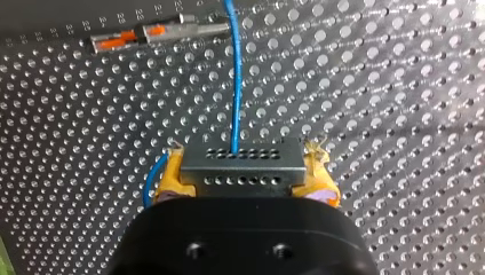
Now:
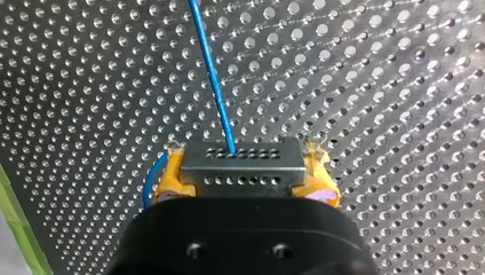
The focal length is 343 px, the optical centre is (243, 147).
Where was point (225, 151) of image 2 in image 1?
on the gripper
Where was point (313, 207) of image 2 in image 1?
on the gripper
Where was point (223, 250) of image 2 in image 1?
on the gripper
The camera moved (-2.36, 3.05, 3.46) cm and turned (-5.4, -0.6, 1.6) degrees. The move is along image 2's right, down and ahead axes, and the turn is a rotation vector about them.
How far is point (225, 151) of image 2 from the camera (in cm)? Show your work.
Match in image 1: it moves with the camera, so can't triangulate
Depth by eye ~ 13.2 cm
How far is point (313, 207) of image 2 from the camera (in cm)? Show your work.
Match in image 1: it moves with the camera, so can't triangulate
Depth by eye ~ 9.2 cm
